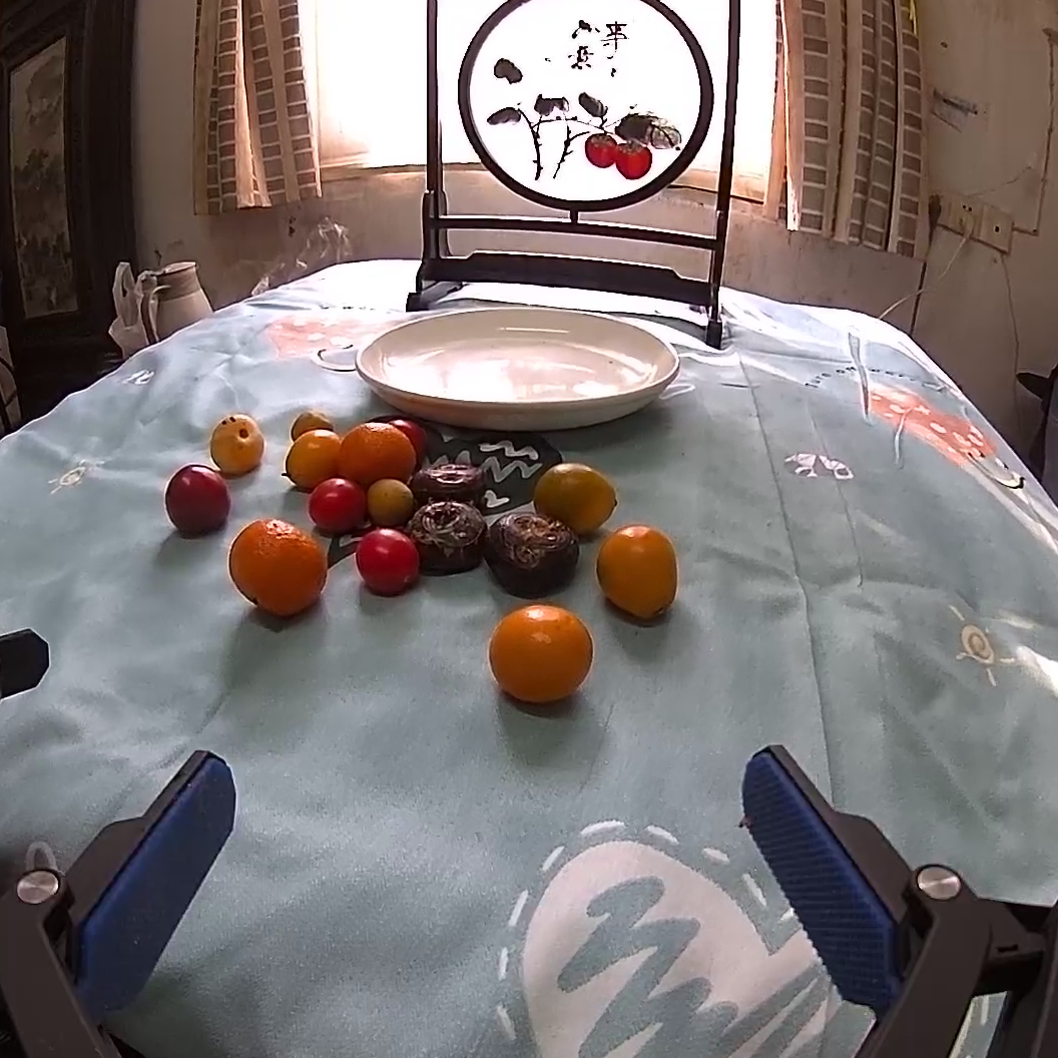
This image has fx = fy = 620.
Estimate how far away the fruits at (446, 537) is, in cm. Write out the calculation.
True span ≈ 3.6 cm
Edge pixels: (418, 547), (486, 524)
Span in the image = √((486 − 418)² + (547 − 524)²) = 72 px
Distance = focal length × true span ÷ span in the image = 620 × 3.6 ÷ 72 = 31.0 cm
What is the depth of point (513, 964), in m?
0.145
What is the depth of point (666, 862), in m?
0.170
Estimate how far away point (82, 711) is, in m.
0.218
